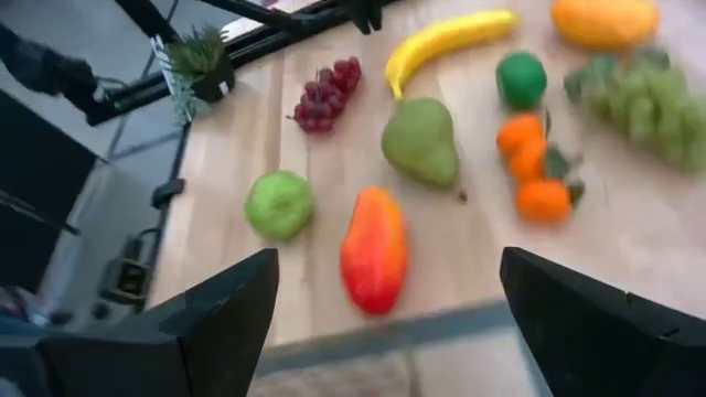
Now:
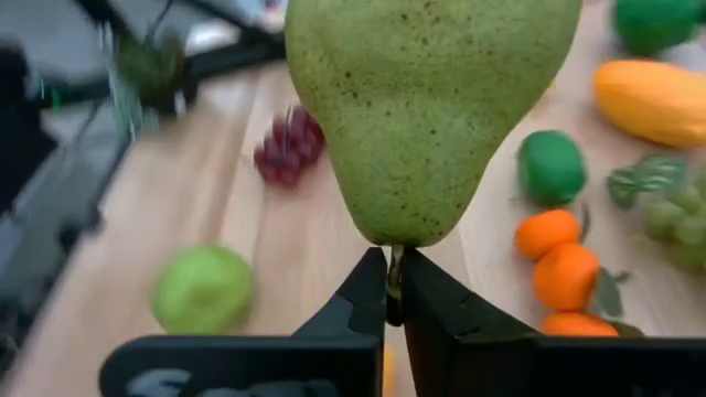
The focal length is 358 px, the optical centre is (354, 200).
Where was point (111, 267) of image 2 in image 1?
[201, 212]
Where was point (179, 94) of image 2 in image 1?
[222, 80]
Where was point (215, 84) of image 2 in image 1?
[247, 71]
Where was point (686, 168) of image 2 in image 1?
[617, 60]
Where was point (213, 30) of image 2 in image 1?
[236, 24]
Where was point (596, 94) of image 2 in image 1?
[554, 19]
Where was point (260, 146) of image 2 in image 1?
[299, 104]
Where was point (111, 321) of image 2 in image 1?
[212, 245]
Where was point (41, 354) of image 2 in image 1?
[167, 274]
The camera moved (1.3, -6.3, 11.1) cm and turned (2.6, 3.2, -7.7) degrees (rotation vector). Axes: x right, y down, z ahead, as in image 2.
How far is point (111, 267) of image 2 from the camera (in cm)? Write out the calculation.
Match in image 1: (201, 212)
Lens distortion: small
Corrected for the turn = (201, 212) rotated by (-2.6, -3.2, 7.7) degrees = (175, 206)
Disparity in x = 175 − 111 = 64 px
Pixels from centre = 175 − 354 = -179 px
Depth = (focal length × move right − pixels from centre × move ahead) / disparity = (358 × 1.3 − (-179) × 11.1) / 64 = (465.4 − (-1986.9)) / 64 = 2452.3 / 64 = 38.3 cm
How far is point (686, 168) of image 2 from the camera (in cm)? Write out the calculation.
Match in image 1: (617, 60)
Lens distortion: small
Corrected for the turn = (617, 60) rotated by (-2.6, -3.2, 7.7) degrees = (598, 116)
Disparity in x = 598 − 686 = -88 px
Pixels from centre = 598 − 354 = 244 px
Depth = (focal length × move right − pixels from centre × move ahead) / disparity = (358 × 1.3 − 244 × 11.1) / (-88) = (465.4 − 2708.4) / (-88) = -2243 / (-88) = 25.5 cm
